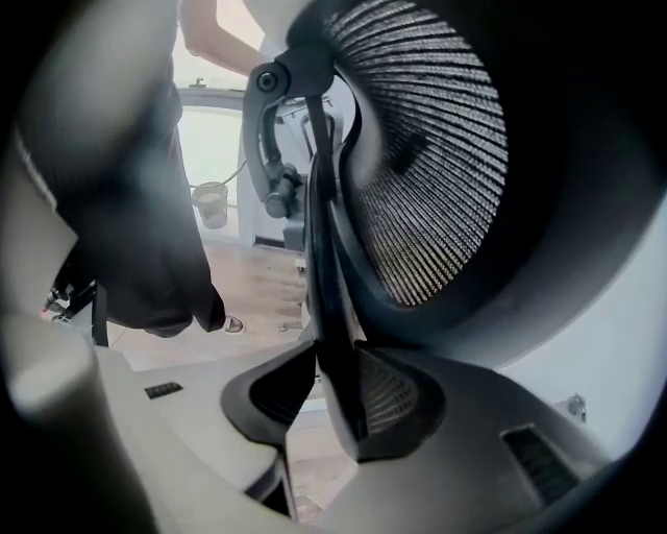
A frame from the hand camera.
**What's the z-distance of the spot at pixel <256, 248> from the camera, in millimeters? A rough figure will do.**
1200 mm.

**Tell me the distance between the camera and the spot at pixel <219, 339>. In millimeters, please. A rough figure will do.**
767 mm.

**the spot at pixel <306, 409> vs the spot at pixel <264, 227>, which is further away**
The spot at pixel <264, 227>.

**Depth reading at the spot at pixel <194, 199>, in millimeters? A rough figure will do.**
830 mm.

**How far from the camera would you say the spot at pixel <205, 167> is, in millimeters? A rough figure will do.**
844 mm.

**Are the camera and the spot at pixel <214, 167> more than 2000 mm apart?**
No.

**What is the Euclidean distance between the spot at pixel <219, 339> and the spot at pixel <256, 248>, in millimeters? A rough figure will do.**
725 mm.

